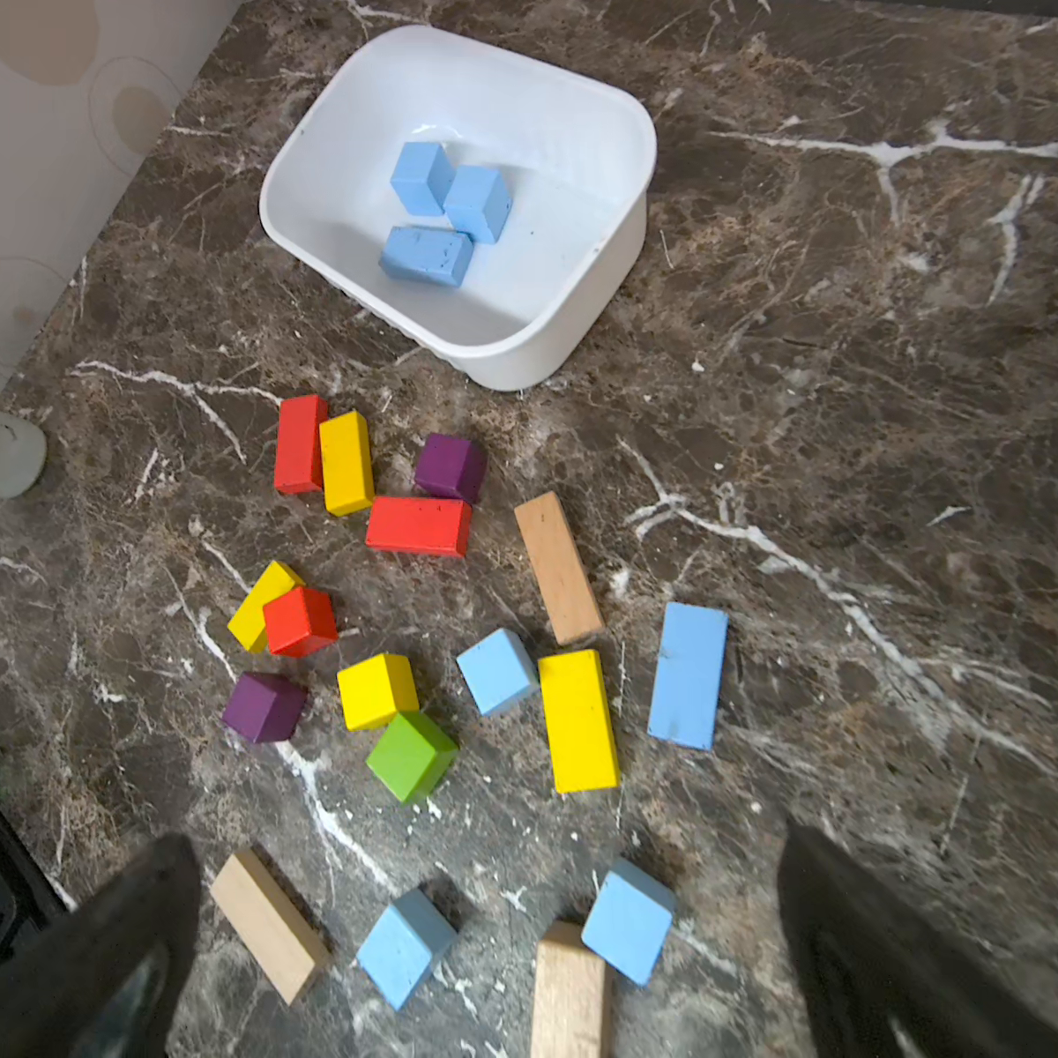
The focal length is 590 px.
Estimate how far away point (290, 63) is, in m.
0.533
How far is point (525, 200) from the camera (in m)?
0.400
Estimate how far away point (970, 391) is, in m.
0.285
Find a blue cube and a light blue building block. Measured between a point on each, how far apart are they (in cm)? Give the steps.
Blue cube: at (410, 938), depth ≈ 27.7 cm
Light blue building block: at (692, 641), depth ≈ 28.4 cm
Gap in the image plane ≈ 18.6 cm
Depth gap = 28.4 - 27.7 = 0.7 cm
Total distance = sqrt(gap in the image plane^2 + depth gap^2) = sqrt(18.6^2 + 0.7^2) = 18.6 cm
